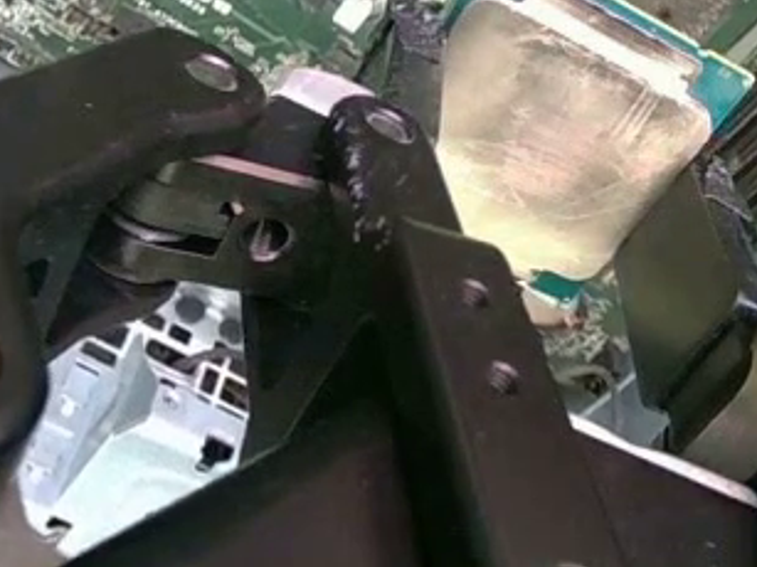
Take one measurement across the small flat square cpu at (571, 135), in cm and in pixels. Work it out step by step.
Physical size ≈ 4.0 cm
Edge pixels: (443, 57), (662, 191)
Size in pixels = sqrt((662 - 443)^2 + (191 - 57)^2) = 257 px
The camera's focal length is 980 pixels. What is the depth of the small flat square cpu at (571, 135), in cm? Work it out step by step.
Distance = focal length * physical size / size in pixels = 980 * 4.0 / 257 = 15.3 cm
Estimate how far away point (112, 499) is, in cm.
25.8
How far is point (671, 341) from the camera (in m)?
0.135
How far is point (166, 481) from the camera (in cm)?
25.3
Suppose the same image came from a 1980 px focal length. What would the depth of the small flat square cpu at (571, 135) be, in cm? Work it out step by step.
Distance = focal length * physical size / size in pixels = 1980 * 4.0 / 257 = 30.8 cm
